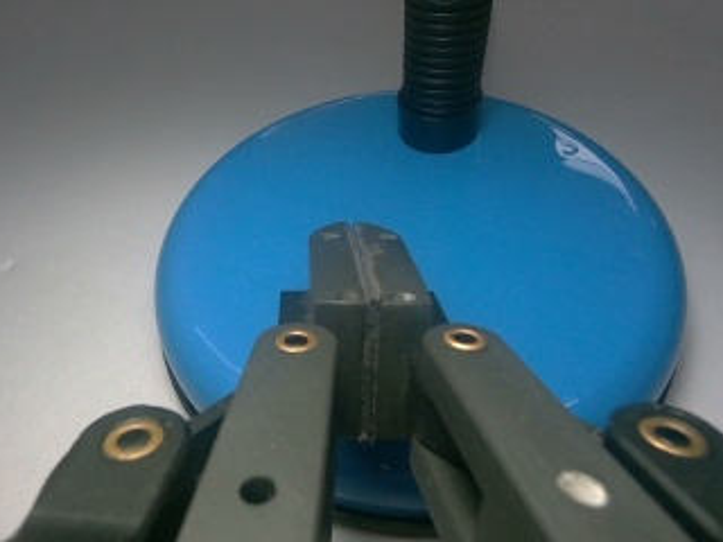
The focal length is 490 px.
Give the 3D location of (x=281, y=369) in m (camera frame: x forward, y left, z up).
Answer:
(0.066, 0.011, -0.013)

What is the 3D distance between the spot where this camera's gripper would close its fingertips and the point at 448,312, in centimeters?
2.1

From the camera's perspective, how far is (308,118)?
0.532 feet

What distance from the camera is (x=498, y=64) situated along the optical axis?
22.8 centimetres

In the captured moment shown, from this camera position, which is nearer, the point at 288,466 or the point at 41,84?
the point at 288,466

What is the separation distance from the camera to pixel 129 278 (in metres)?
0.155

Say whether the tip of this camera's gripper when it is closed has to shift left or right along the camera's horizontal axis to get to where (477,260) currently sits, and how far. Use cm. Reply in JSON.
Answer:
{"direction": "right", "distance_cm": 3.0}

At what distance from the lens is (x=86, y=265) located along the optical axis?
0.522 ft

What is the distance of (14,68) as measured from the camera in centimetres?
25.9

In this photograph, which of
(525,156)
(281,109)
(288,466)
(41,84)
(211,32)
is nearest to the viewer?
(288,466)

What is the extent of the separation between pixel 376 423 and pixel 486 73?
190 mm

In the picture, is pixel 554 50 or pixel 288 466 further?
pixel 554 50

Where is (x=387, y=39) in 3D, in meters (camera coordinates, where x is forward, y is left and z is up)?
(0.251, -0.013, 0.118)

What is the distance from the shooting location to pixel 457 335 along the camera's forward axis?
7.5 centimetres

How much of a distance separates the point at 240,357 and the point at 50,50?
0.270m

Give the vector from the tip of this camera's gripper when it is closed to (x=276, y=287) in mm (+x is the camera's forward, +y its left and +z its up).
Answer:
(6, 19, 2)

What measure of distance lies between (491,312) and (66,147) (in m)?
0.194

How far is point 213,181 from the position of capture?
0.145 meters

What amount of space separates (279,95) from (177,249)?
4.68 inches

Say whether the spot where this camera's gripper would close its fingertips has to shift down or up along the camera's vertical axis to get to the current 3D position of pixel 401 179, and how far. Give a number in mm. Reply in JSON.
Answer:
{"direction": "up", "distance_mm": 32}

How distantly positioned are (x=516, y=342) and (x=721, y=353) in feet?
0.204

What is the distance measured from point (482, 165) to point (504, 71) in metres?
0.103

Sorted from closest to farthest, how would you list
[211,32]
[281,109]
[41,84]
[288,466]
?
1. [288,466]
2. [281,109]
3. [41,84]
4. [211,32]

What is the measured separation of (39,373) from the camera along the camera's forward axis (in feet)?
0.435

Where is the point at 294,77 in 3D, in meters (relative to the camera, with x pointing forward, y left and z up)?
(0.232, 0.032, 0.092)

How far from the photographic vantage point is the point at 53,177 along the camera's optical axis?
19.2cm
